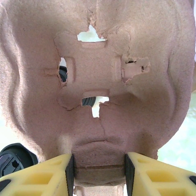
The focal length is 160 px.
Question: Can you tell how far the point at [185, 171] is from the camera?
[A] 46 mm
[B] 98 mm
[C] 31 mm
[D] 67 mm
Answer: [D]

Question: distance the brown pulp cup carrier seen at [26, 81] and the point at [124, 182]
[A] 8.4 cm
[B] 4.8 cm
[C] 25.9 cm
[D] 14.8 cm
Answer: [A]

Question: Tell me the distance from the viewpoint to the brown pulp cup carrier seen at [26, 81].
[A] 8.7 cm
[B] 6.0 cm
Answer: [A]

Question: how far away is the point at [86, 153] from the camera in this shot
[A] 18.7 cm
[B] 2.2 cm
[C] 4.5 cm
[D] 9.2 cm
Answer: [D]

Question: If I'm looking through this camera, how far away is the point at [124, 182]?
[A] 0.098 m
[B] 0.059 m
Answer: [A]

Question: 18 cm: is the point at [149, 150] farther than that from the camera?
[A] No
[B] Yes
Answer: [A]

